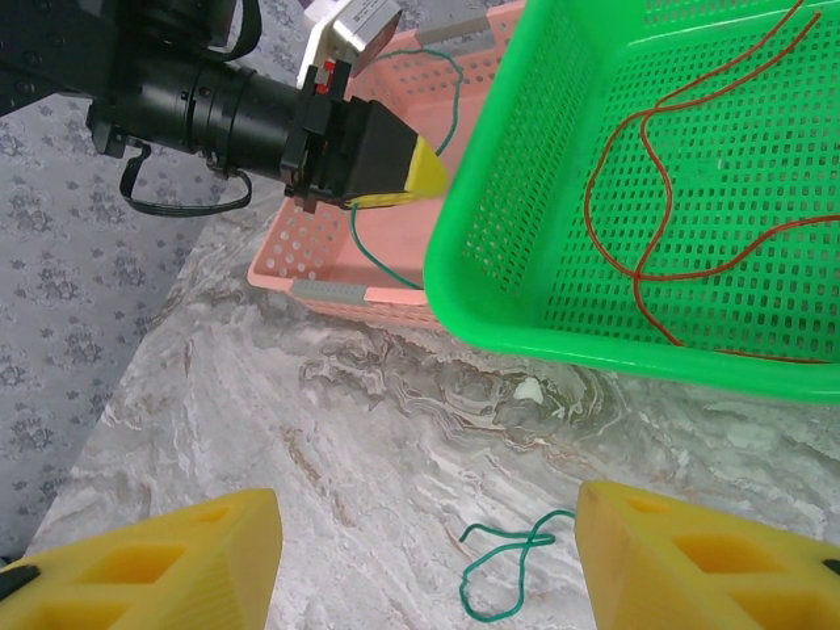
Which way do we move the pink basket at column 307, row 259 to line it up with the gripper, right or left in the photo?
Right
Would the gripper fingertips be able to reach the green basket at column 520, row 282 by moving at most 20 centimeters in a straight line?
No
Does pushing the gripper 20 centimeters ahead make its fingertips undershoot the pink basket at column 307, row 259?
Yes
